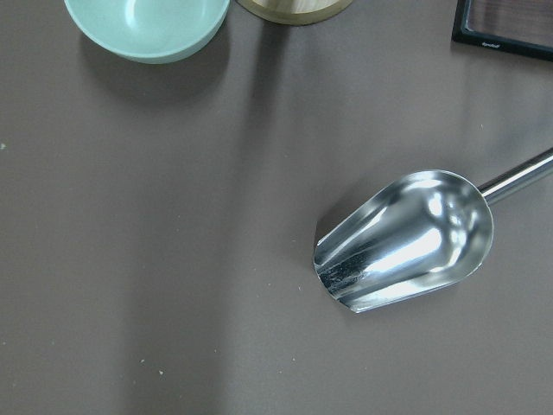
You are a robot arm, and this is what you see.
distance from point column 110, row 201 to the metal scoop seen at column 406, row 243 - 26.3 cm
the metal scoop seen at column 406, row 243 camera range - 34.1 cm
camera depth of point column 285, row 150 - 36.2 cm
point column 417, row 349 camera depth - 35.9 cm
